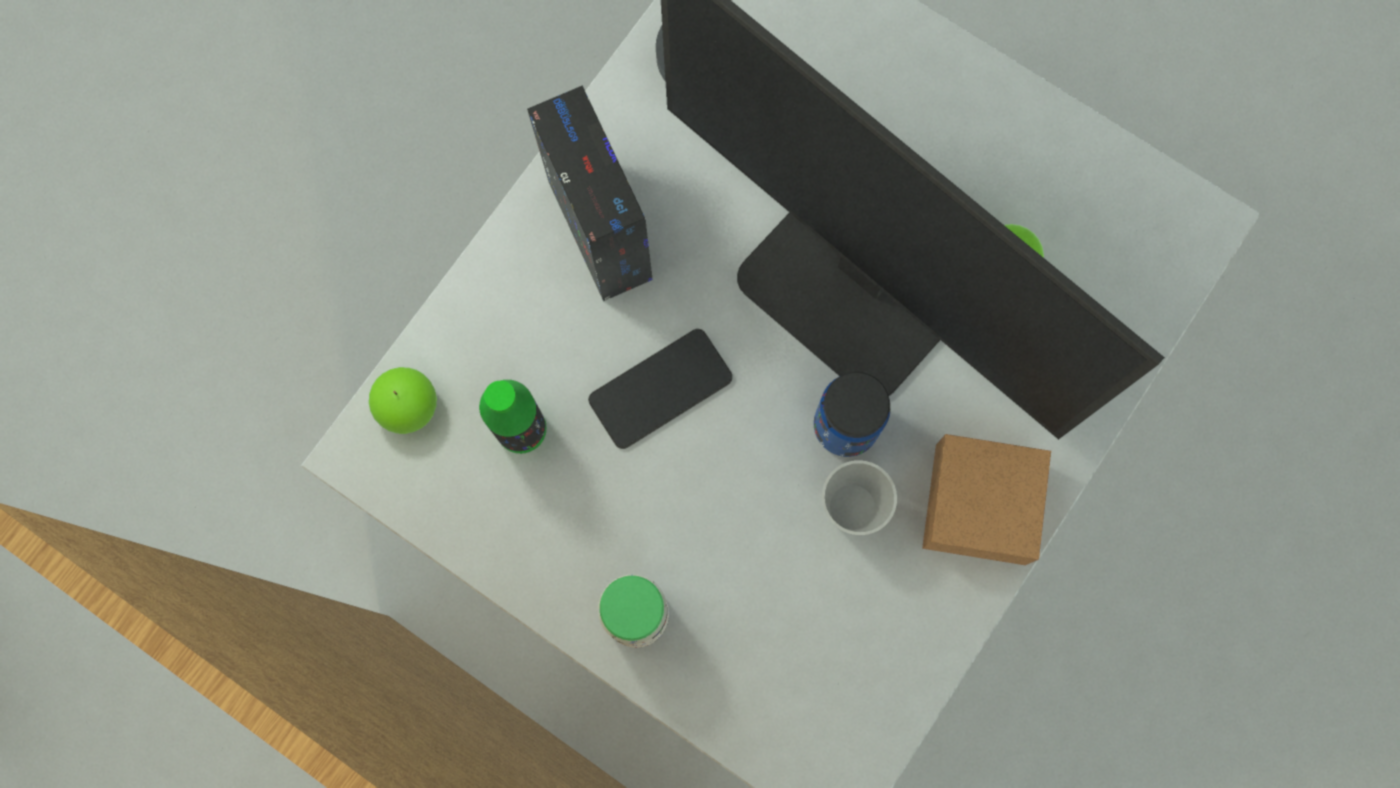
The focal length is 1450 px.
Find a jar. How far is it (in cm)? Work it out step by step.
Position in the image: (633, 610)
Edges: (621, 576), (644, 645)
Size in the image = √((644 − 621)² + (645 − 576)²) = 73 px
Physical size ≈ 7.1 cm
Depth = focal length × physical size / size in the image = 1450 × 7.1 / 73 = 141.0 cm
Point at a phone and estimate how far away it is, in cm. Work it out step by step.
Position in the image: (660, 388)
Edges: (602, 424), (718, 352)
Size in the image = √((718 − 602)² + (424 − 352)²) = 137 px
Physical size ≈ 14.9 cm
Depth = focal length × physical size / size in the image = 1450 × 14.9 / 137 = 157.7 cm
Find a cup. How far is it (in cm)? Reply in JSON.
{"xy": [859, 497], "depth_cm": 155.0}
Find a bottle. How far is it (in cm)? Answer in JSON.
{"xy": [513, 416], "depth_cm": 142.9}
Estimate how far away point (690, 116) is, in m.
1.52
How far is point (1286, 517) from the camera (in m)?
2.43
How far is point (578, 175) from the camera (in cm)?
141.2
